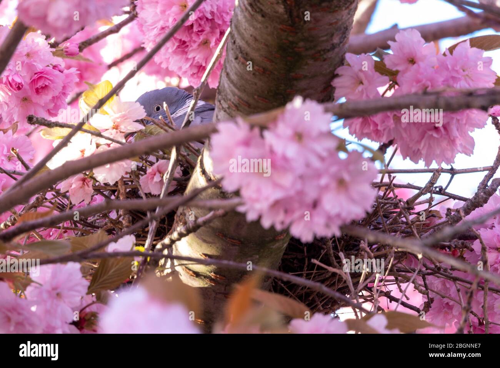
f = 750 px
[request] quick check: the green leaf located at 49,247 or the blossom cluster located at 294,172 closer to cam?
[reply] the blossom cluster
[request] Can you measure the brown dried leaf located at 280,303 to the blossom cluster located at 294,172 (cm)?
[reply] 15.9 cm
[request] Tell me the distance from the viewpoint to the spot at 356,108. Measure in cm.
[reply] 58.9 cm
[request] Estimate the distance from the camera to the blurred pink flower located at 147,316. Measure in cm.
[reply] 53.5 cm
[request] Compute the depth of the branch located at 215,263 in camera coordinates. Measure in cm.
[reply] 68.8 cm
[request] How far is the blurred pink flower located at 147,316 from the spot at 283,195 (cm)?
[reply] 13.7 cm
